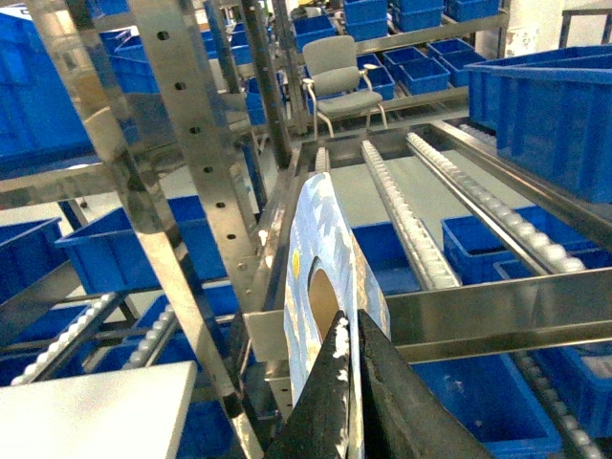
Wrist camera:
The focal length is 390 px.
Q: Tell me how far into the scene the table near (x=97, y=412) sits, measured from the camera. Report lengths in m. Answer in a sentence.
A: The camera sees the table near (x=97, y=412) at a depth of 0.557 metres.
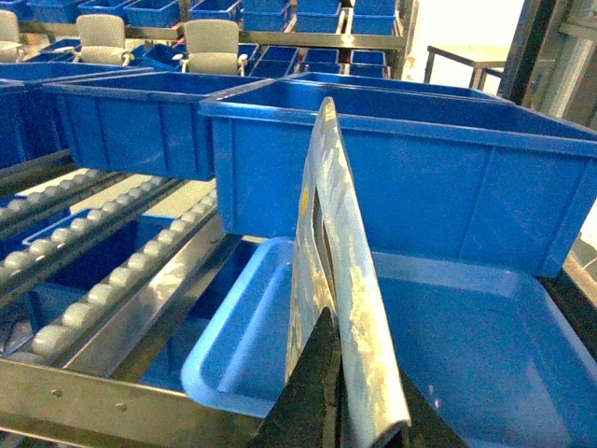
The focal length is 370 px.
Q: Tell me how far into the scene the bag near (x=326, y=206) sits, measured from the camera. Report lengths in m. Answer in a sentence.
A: The camera sees the bag near (x=326, y=206) at a depth of 0.112 metres.
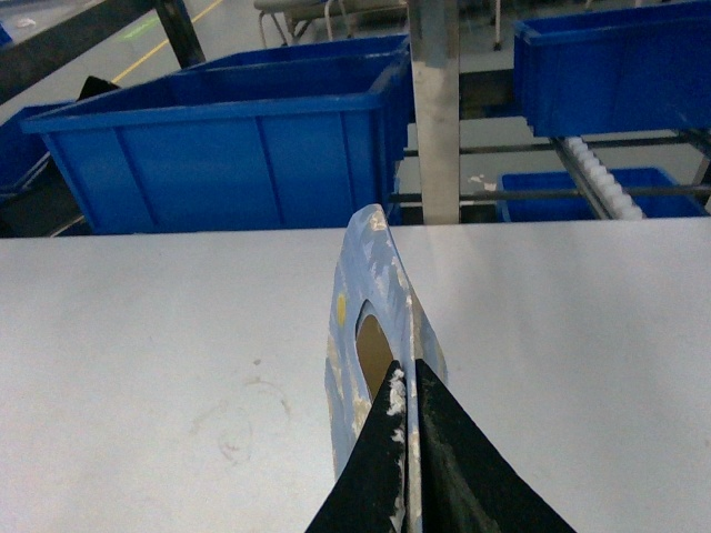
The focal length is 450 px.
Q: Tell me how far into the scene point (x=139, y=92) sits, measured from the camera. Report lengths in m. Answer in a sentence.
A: The camera sees point (x=139, y=92) at a depth of 0.762 metres.
